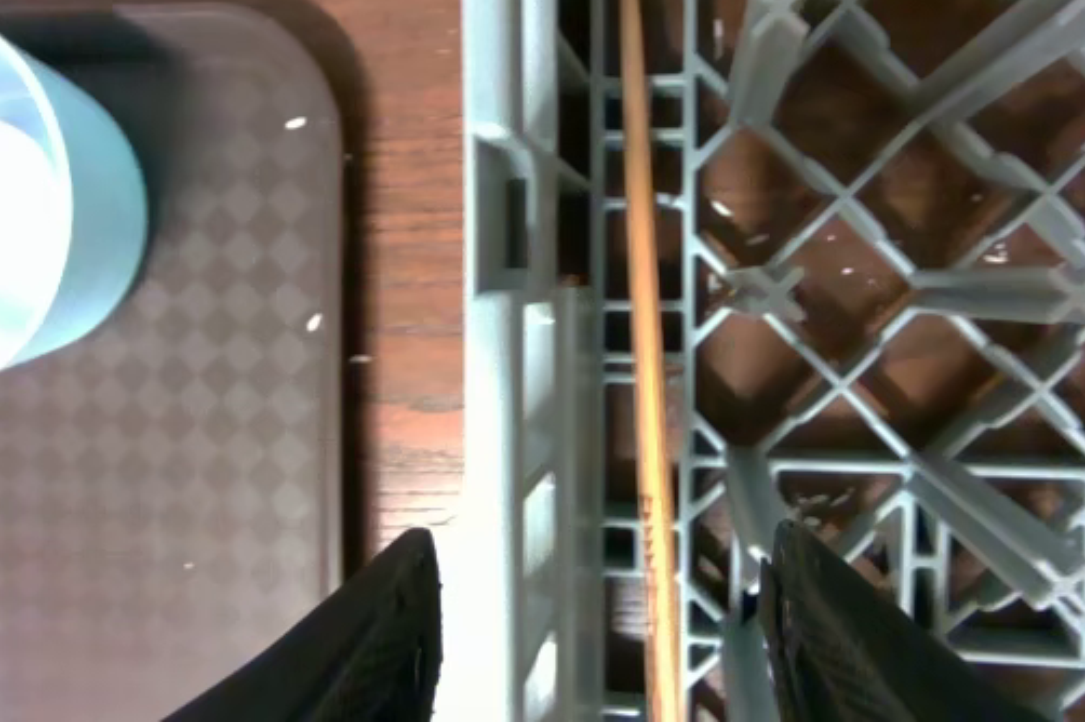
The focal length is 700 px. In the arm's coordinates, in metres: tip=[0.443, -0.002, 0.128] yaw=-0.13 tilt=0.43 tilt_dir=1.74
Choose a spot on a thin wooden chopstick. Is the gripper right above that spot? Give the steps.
Thin wooden chopstick: at (655, 493)
Going straight down, the gripper lands at: (640, 444)
Error right in the image ≈ 0.005 m
Error up in the image ≈ -0.014 m
Image right, in the arm's axes = (cos(yaw), sin(yaw)) = (cos(-0.13), sin(-0.13)) = (0.992, -0.130)
Image up, in the arm's axes = (-sin(yaw), cos(yaw)) = (0.130, 0.992)
Move = error right × image right + error up × image up = 0.005 × (0.992, -0.130) + (-0.014) × (0.130, 0.992) = (0.003, -0.015) m
Goal = tip + move = (0.443, -0.002) + (0.003, -0.015) = (0.446, -0.017) m
Distance to move = √(0.003² + (-0.015)²) = 0.015 m
Lined up (within 0.02 m)? 0.015 < 0.02, so yes
